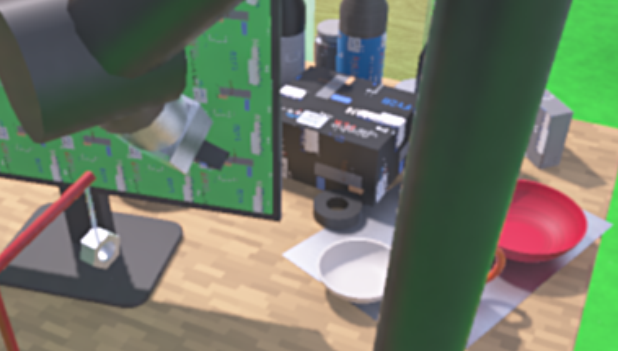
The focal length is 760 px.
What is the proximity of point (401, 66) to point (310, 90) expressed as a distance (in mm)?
1320

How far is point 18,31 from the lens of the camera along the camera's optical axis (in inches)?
14.34

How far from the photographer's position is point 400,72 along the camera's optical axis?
2.46m

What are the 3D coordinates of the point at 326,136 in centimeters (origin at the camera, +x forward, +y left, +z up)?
(107.2, -2.4, 5.3)

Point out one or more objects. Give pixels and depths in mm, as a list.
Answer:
- box (344, 133): 1075 mm
- bowl (354, 268): 985 mm

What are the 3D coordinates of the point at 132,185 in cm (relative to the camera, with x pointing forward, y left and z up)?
(91.1, 21.2, -1.2)

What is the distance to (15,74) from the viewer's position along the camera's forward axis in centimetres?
38.9

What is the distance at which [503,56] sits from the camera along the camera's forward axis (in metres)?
0.33

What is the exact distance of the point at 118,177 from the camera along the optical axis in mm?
908

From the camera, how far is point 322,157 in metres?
1.10

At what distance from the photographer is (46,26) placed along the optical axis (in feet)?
1.22

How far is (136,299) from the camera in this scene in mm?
923
